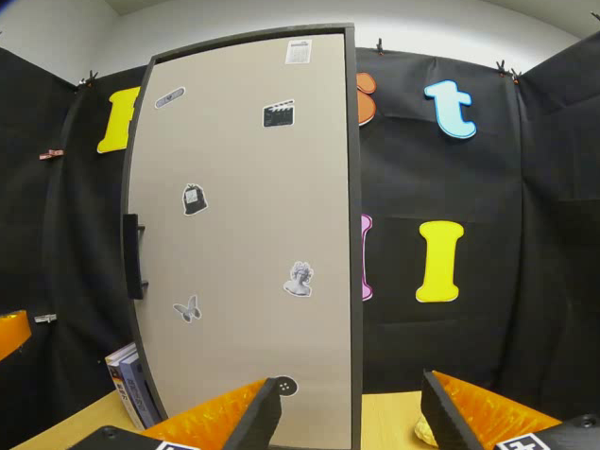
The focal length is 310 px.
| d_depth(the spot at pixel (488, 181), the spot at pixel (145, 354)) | 477mm. |
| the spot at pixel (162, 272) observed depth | 413mm. |
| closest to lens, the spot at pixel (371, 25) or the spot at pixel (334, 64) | The spot at pixel (334, 64). |
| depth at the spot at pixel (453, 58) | 964mm. |
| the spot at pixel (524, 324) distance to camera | 759mm. |
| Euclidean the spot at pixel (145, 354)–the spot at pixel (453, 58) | 1473mm. |
